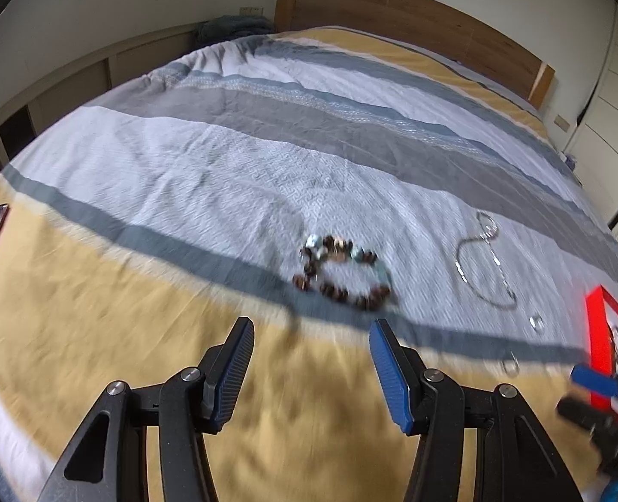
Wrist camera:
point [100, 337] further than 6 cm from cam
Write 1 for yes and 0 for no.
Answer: 1
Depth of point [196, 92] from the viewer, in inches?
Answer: about 15.0 in
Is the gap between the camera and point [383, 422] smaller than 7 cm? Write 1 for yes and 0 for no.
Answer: 0
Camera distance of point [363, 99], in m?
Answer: about 0.477 m
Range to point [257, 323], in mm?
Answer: about 159 mm
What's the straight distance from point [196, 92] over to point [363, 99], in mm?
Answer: about 330 mm
